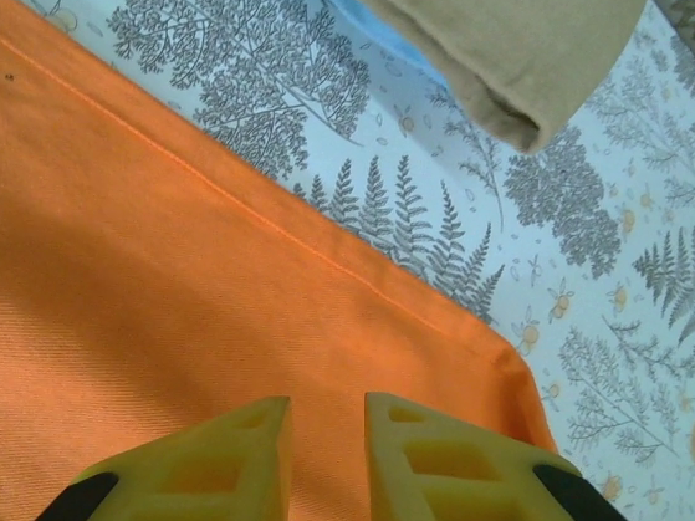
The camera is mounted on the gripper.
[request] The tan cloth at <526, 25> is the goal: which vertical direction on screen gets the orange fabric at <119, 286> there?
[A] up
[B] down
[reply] [A]
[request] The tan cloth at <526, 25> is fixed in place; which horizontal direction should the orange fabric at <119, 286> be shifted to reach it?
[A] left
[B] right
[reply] [B]
